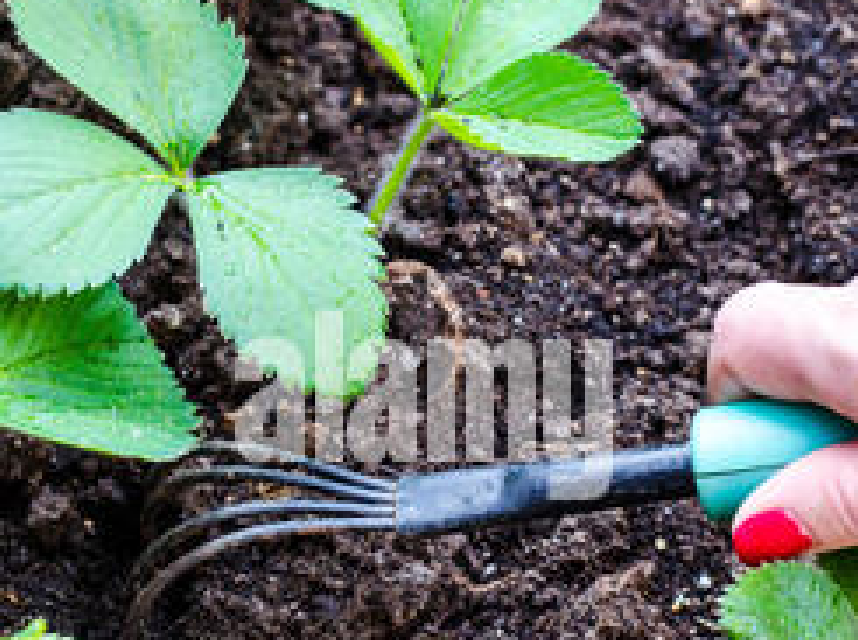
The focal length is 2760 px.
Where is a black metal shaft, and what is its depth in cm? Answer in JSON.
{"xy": [541, 487], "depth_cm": 69.1}
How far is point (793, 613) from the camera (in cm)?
67.0
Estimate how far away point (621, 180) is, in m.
0.825
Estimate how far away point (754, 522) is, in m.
0.660
